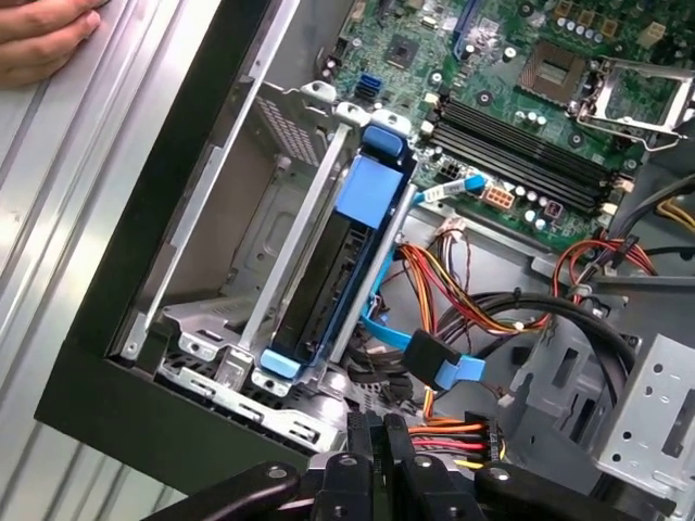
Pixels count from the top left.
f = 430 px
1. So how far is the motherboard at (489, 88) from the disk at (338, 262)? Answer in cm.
22.0 cm.
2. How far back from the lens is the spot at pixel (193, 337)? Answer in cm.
18.7 cm.
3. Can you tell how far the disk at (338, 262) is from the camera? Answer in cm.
18.9 cm.
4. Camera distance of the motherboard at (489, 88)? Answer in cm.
32.4 cm.
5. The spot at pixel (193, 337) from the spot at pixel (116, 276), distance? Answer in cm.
4.0 cm.
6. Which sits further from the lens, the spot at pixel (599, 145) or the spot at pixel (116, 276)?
The spot at pixel (599, 145).
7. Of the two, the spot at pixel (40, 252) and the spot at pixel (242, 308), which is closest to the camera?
The spot at pixel (242, 308).
